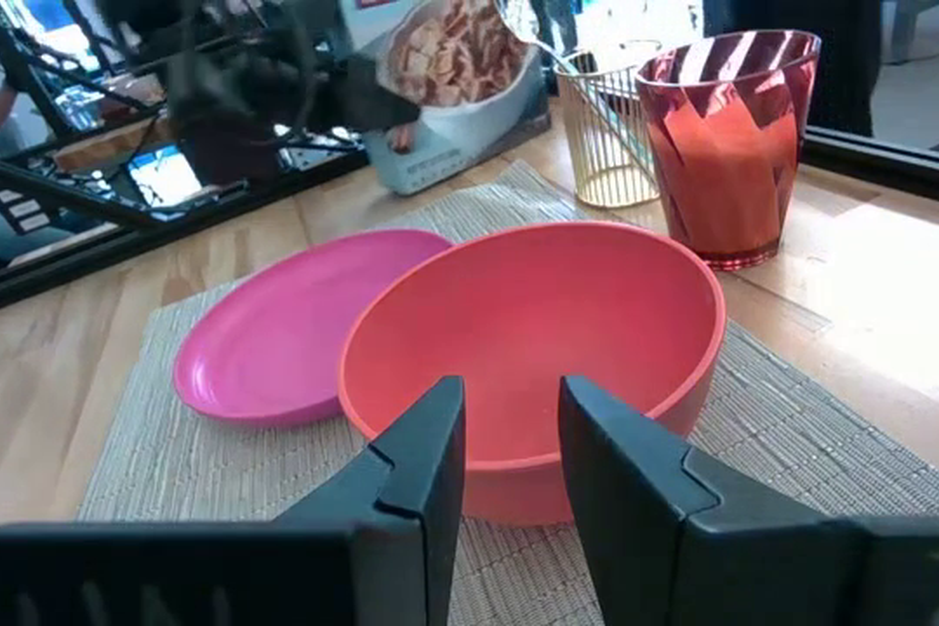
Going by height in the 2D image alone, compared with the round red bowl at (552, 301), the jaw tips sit lower.
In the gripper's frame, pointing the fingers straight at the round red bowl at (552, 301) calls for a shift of 1.2 in right and 1.6 in down.
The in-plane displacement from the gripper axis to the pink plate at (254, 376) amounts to 6.1 in left and 4.4 in down.
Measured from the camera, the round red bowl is 11.4 in away.
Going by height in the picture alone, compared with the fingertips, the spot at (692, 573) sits lower.
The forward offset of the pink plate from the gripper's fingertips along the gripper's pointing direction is 9.3 in.
